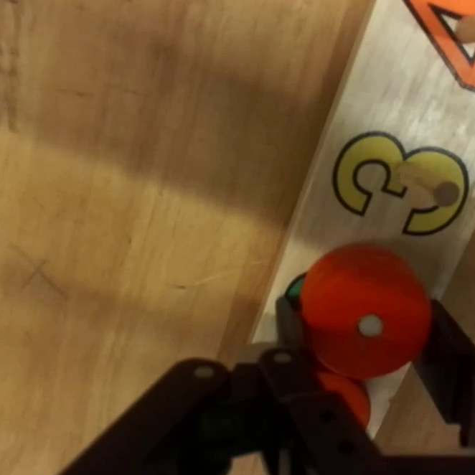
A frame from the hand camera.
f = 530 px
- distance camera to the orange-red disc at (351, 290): 14.5 cm.
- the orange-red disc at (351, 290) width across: 3.5 cm.
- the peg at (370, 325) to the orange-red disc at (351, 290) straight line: 1.2 cm.
